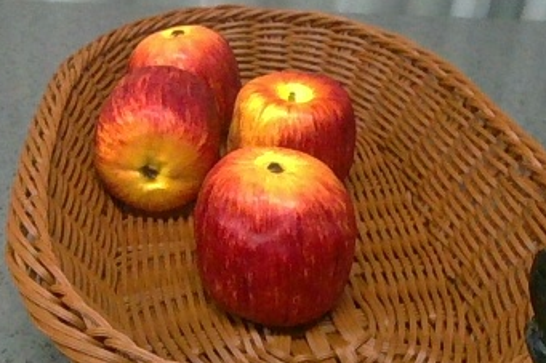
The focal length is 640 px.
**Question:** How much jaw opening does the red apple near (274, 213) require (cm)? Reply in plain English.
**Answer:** About 6.4 centimeters.

